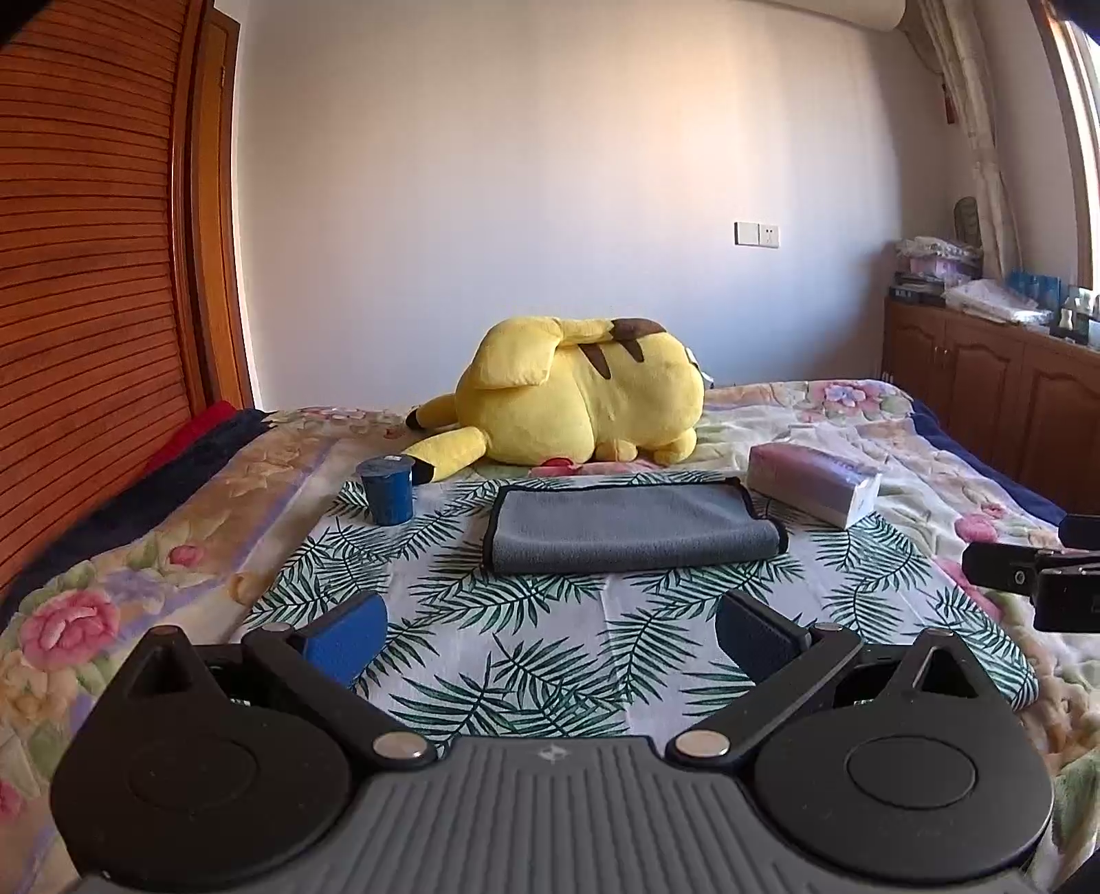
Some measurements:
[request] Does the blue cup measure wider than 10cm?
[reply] no
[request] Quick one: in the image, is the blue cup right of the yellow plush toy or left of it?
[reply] left
